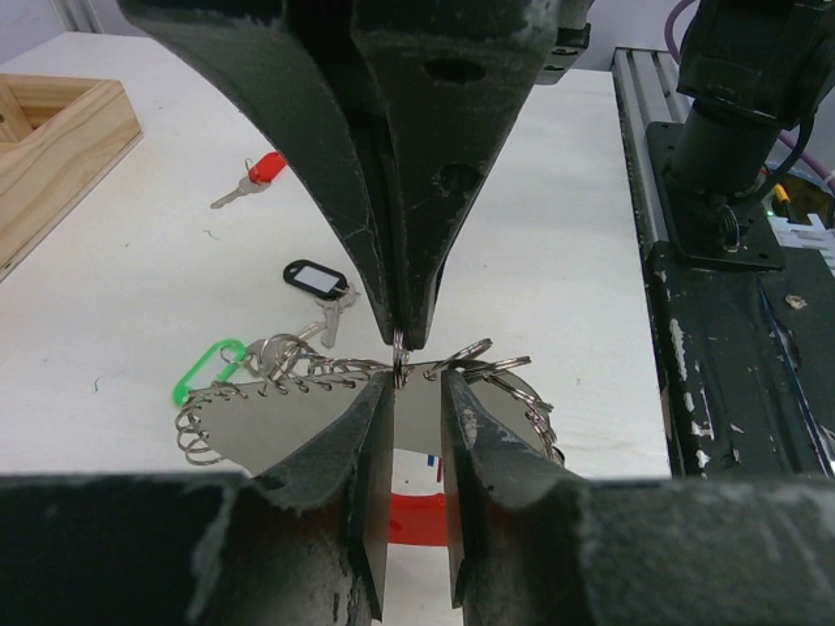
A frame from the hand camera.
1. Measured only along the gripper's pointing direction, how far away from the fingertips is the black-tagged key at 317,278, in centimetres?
15 centimetres
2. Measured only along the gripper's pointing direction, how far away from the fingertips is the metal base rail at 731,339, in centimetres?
10 centimetres
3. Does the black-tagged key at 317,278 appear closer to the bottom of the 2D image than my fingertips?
no
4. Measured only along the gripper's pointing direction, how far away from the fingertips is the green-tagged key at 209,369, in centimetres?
8 centimetres
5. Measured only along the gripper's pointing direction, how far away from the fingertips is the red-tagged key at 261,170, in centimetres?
28 centimetres
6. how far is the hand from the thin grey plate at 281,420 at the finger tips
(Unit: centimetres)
6 centimetres
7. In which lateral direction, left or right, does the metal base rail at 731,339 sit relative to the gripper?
right
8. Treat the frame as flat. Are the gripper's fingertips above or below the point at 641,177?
below
